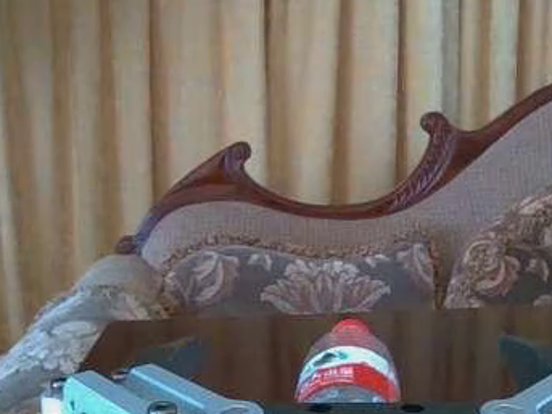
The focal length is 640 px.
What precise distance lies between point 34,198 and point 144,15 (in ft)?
2.461

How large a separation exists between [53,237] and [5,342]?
41.2cm

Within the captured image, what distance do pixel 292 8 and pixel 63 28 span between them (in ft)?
2.578

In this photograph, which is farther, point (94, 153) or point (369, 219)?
point (94, 153)

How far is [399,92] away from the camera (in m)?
2.271

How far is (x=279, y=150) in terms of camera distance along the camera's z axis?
7.628ft

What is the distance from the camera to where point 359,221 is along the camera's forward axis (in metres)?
1.770

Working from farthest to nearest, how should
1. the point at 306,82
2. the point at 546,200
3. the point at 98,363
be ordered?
the point at 306,82 > the point at 546,200 > the point at 98,363

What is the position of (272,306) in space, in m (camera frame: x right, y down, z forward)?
(-0.006, 0.235, 1.506)

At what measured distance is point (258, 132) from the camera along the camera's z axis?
223.7 centimetres

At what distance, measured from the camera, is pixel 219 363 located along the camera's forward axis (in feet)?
1.729

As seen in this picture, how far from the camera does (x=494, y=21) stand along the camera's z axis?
7.426ft

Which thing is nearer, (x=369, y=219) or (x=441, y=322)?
(x=441, y=322)

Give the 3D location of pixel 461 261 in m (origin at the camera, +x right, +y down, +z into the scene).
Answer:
(0.473, 0.140, 1.595)

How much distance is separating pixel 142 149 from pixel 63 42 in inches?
17.43

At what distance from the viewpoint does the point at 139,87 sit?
2.243 metres

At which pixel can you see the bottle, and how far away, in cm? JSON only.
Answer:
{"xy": [346, 371], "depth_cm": 36.6}

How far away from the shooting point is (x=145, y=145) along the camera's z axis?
2276mm
